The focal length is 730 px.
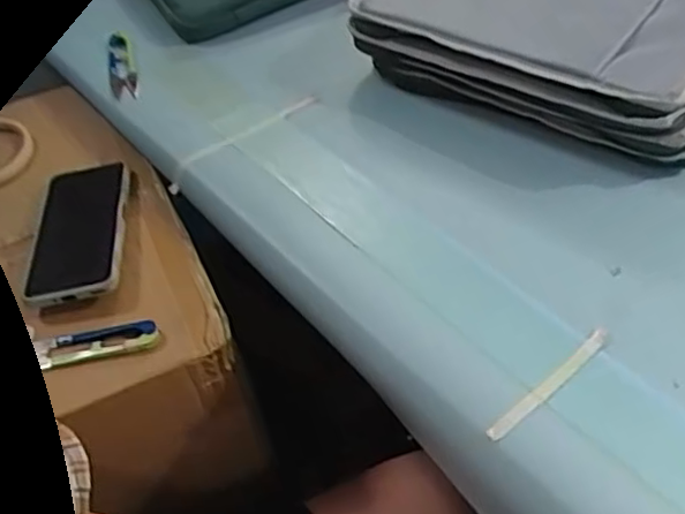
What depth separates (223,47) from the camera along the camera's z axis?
684 mm

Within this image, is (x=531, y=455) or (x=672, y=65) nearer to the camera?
(x=531, y=455)

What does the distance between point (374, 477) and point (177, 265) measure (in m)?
0.248

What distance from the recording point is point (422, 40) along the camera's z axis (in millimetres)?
585

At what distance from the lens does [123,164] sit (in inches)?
24.33

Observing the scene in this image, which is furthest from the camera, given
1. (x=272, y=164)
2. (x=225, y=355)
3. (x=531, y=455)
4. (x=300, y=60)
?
(x=300, y=60)

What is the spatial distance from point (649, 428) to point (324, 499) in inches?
11.03

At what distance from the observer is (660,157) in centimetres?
56.7

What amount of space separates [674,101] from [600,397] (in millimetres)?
230

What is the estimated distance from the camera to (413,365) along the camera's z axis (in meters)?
0.480

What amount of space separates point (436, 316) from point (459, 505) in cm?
20.6

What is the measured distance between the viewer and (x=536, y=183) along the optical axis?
1.887 feet

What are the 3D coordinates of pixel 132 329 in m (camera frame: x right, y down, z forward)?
(-0.151, 0.052, 0.524)

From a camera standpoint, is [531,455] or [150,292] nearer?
[531,455]

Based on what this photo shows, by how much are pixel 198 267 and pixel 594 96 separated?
32.9 centimetres

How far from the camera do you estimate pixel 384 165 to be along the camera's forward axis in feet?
1.934

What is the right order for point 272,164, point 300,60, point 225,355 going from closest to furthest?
1. point 225,355
2. point 272,164
3. point 300,60

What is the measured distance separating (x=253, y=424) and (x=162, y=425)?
104 millimetres

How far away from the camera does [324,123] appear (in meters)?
0.619

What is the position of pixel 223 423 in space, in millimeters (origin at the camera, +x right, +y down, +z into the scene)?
(-96, 134, 586)

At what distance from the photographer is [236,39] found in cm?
68.9

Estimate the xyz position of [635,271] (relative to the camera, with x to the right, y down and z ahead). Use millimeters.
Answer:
(210, 10, 520)
